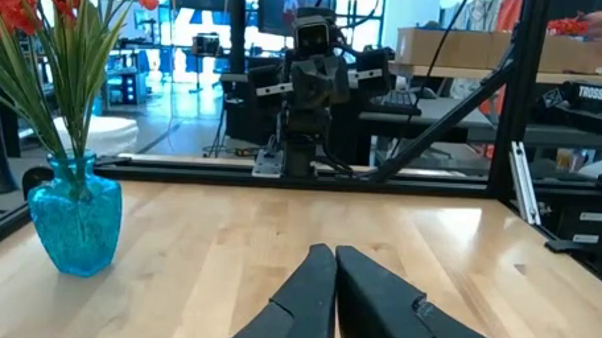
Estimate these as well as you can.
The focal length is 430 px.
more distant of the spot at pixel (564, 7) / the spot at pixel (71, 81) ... the spot at pixel (564, 7)
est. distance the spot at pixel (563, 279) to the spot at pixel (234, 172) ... 0.55 m
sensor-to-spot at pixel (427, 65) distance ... 2.30 m
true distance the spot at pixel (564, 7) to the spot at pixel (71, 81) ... 3.29 m
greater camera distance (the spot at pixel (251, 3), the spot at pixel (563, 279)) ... the spot at pixel (251, 3)
